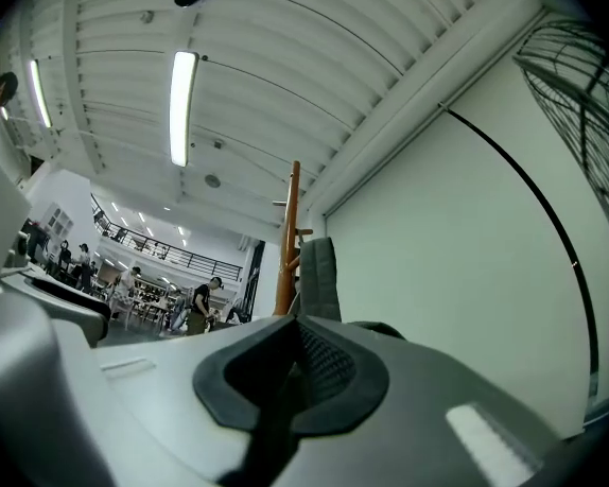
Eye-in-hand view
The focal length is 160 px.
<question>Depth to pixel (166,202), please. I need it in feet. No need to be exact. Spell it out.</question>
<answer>Seven feet.</answer>
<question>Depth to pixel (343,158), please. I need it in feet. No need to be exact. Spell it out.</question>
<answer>Five feet.</answer>
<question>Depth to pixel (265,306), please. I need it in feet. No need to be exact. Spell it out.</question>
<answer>Nine feet.</answer>
